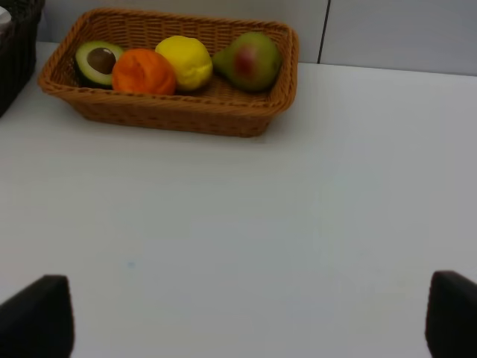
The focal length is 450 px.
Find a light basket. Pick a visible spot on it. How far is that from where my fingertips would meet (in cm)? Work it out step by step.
Where the fingertips would meet: pixel (254, 297), depth: about 12.0 cm
Light basket: pixel (172, 112), depth: about 49.4 cm
Forward = object depth - fingertip depth = 49.4 - 12.0 = 37.4 cm
Right of the fingertips: about -7.5 cm
Down from the fingertips: about -10.7 cm
Total distance = sqrt(forward^2 + right^2 + down^2) = sqrt(37.4^2 + (-7.5)^2 + (-10.7)^2) = 39.6 cm
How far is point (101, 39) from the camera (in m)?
0.627
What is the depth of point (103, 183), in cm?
47.8
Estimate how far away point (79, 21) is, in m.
0.592
